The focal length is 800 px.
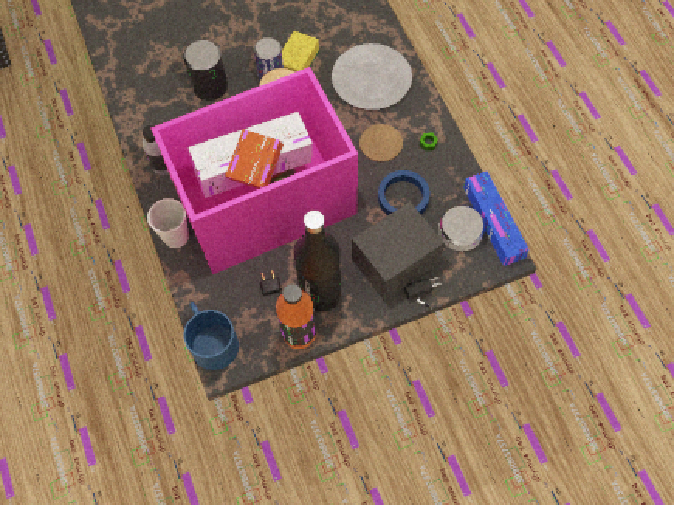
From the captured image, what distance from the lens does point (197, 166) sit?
4.535 ft

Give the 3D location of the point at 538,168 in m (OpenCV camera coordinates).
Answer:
(0.668, -0.280, 2.654)

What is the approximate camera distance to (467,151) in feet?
5.253

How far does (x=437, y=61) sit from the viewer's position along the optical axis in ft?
9.324

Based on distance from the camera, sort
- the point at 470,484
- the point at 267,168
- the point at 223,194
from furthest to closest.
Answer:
the point at 470,484 > the point at 223,194 > the point at 267,168

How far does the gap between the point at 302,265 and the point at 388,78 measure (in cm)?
56.6

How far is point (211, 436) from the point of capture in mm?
2299

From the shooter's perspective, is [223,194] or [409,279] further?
[223,194]

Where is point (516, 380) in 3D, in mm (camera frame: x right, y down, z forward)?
(530, 377, 2356)

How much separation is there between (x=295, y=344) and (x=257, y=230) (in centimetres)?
21.5

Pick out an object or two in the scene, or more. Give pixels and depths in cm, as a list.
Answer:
- can (460, 228): 149.1 cm
- plate (371, 76): 167.5 cm
- box (496, 219): 149.5 cm
- cup (168, 220): 151.5 cm

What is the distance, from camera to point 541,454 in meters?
2.265

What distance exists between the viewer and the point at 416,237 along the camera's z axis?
1.424 m

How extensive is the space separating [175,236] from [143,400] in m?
1.036

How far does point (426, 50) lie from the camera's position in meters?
2.863

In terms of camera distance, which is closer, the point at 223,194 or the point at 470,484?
the point at 223,194

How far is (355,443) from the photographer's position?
228.4 centimetres

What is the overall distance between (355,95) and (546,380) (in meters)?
1.149
